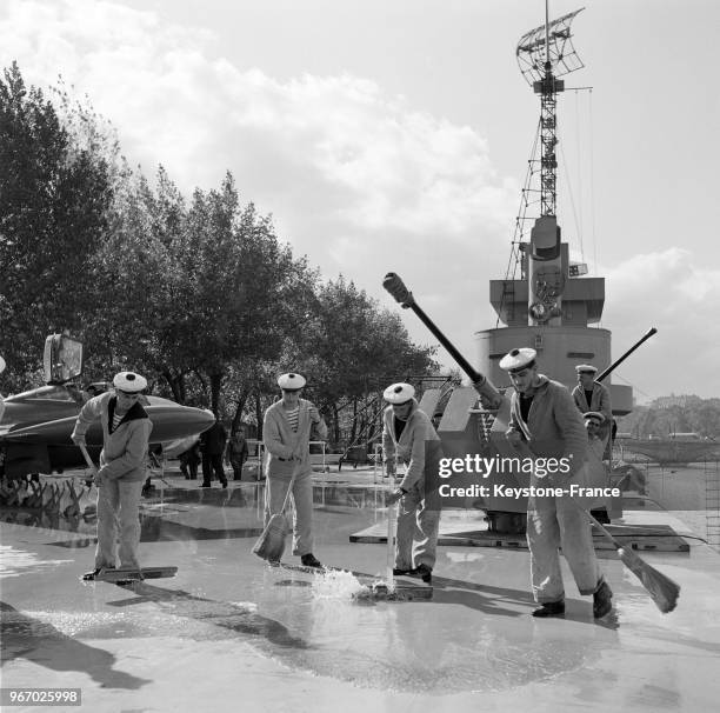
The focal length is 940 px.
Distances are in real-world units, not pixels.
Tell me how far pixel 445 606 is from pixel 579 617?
3.39 ft

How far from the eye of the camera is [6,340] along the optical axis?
1039 inches

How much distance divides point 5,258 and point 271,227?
12.6 m

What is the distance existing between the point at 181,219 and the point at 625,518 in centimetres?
2637

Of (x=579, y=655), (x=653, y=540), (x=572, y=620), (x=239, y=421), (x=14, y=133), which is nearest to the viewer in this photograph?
(x=579, y=655)

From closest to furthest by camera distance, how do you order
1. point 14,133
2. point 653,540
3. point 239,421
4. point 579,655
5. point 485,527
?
point 579,655
point 653,540
point 485,527
point 14,133
point 239,421

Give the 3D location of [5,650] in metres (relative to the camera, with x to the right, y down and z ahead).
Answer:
(-2.19, 1.81, 5.80)

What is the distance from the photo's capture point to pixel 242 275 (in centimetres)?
3500

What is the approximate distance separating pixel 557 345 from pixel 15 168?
59.2 feet

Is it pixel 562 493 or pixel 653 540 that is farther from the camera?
pixel 653 540

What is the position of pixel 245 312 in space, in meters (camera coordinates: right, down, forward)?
(-4.26, -1.64, 34.94)

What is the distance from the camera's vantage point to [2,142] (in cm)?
2594

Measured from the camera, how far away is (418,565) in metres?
8.45

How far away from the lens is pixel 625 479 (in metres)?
16.8

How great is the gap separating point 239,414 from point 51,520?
33.2 meters

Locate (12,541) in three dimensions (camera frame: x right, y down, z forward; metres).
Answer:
(-4.30, 2.29, 11.63)

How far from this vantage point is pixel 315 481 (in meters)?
26.5

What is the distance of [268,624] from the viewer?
6.56 m

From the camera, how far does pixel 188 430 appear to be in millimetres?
15914

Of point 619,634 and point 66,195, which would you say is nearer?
point 619,634

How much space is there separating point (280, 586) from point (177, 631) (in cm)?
195

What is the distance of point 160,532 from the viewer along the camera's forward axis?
12.7 meters

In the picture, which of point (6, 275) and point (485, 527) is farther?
point (6, 275)
